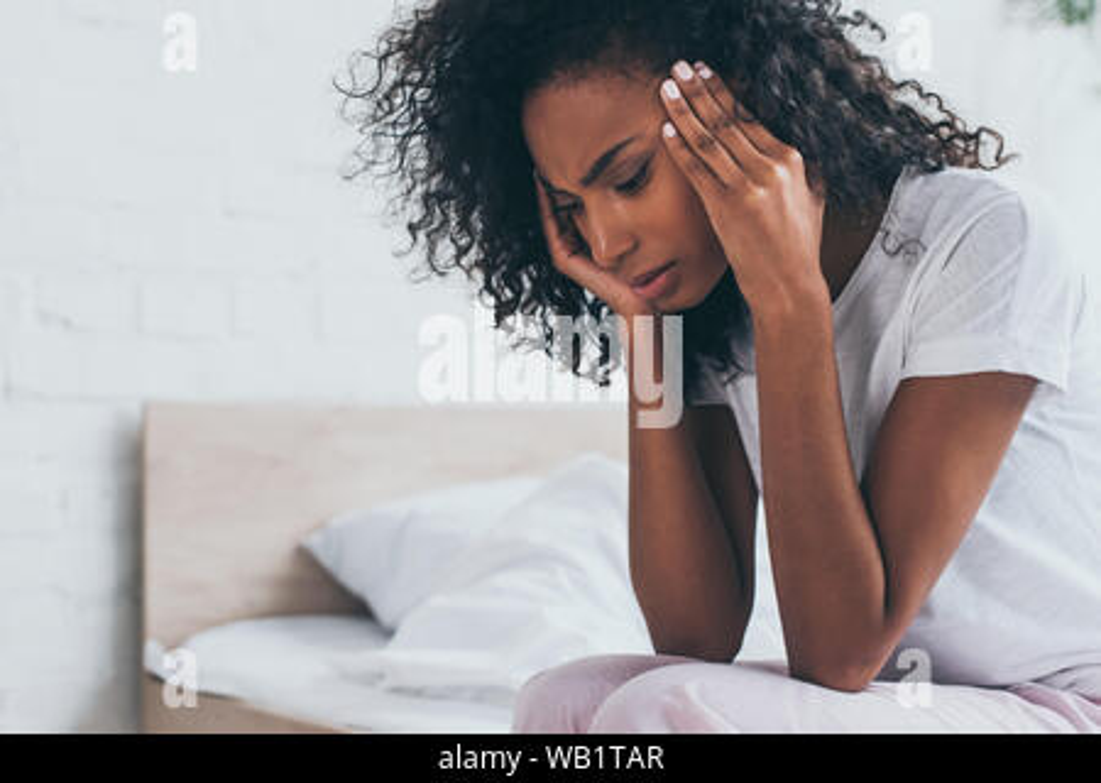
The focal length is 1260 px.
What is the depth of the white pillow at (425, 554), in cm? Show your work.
Endpoints: (378, 622), (537, 477)
Actual span ≈ 26.7 cm
Span in the image = √((537 − 378)² + (622 − 477)²) = 215 px
Distance = focal length × actual span / span in the image = 1260 × 26.7 / 215 = 156.5 cm
